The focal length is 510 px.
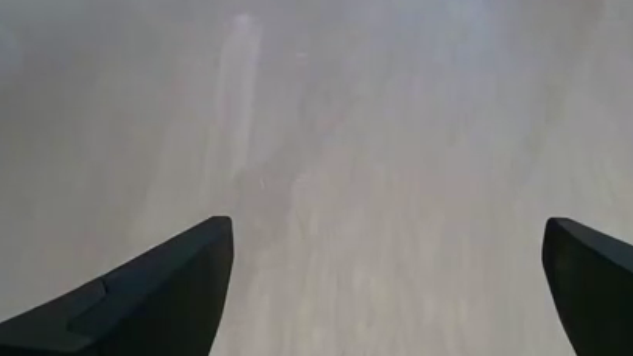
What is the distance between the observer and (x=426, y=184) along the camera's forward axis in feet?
0.887

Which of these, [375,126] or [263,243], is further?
[375,126]

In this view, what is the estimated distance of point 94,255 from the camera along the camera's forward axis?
26.3 cm

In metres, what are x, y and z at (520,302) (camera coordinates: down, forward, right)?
(0.057, 0.231, 0.093)

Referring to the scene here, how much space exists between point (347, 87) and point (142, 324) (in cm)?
25.8

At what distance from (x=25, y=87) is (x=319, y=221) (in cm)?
22.9

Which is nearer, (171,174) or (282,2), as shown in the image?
(171,174)

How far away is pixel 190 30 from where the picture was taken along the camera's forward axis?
359 mm

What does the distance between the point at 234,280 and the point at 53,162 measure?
14.1cm

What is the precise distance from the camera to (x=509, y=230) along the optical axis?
0.251 meters

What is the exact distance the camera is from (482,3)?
0.349 metres

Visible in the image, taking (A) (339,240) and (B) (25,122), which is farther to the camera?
(B) (25,122)

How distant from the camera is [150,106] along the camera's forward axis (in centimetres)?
32.0

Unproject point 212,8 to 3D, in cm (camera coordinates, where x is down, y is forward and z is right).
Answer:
(-12.7, 37.1, -7.8)

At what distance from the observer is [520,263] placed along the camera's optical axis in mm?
241

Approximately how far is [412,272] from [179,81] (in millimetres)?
196

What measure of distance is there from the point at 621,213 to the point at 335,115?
0.162 m

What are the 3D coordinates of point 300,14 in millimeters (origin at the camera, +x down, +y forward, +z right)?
(-118, 359, -11)

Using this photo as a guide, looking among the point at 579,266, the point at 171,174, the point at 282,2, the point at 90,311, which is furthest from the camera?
the point at 282,2

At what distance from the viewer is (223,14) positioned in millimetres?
367

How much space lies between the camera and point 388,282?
0.242 meters

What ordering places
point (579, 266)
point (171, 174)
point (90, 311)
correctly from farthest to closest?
point (171, 174) > point (579, 266) > point (90, 311)

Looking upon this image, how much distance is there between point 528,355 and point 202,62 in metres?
0.258
